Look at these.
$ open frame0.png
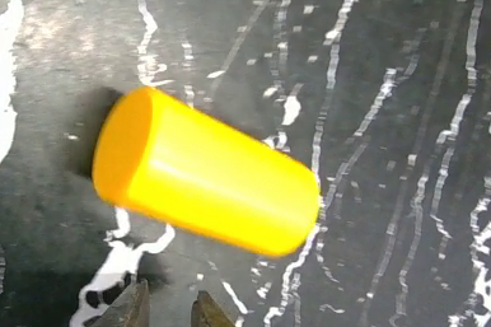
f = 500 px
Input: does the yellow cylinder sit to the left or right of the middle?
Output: left
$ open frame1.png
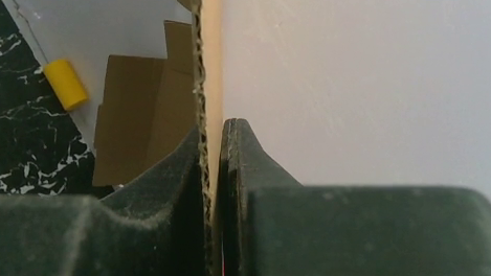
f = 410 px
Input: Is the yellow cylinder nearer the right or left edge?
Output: left
